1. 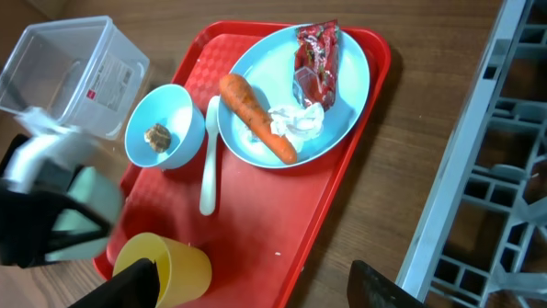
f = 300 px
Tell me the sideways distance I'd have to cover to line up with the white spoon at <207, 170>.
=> 5.6 centimeters to the left
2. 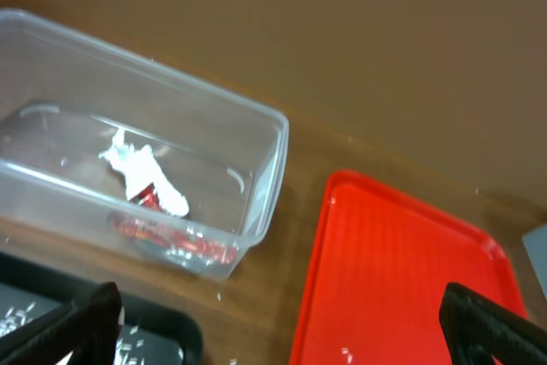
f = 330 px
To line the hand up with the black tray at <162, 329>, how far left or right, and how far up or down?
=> 9.9 centimeters to the left, 15.2 centimeters down
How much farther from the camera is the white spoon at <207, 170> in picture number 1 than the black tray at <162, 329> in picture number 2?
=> 11.1 centimeters
